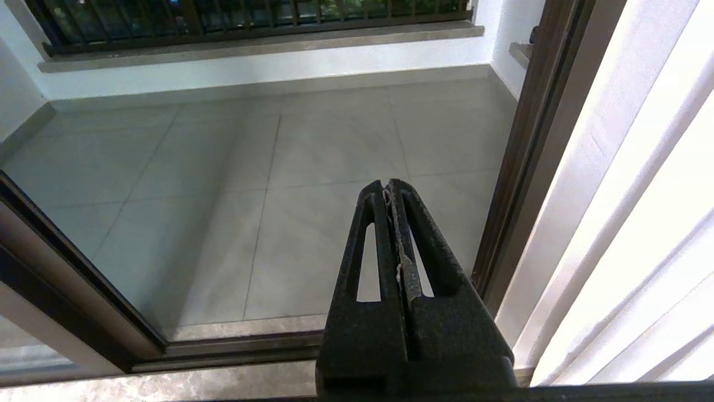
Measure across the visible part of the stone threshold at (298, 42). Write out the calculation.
Real span ≈ 253.2 cm
Endpoints: (38, 65), (483, 27)
Span in pixels = sqrt((483 - 38)^2 + (65 - 27)^2) = 447 px
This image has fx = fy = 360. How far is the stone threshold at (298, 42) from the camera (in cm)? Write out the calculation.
Depth = focal length * real span / span in pixels = 360 * 253.2 / 447 = 203.9 cm
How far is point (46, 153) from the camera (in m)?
1.840
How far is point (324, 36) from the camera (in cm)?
204.2
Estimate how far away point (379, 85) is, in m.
2.147
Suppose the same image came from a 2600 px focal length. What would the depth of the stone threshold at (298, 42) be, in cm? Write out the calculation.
Depth = focal length * real span / span in pixels = 2600 * 253.2 / 447 = 1472.8 cm
